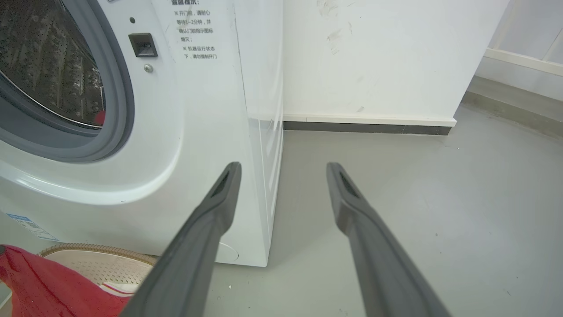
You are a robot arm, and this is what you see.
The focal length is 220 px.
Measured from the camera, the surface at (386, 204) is 0.63 m away.
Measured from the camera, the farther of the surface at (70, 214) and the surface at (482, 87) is the surface at (482, 87).
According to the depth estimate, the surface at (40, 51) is 0.45 m from the camera.
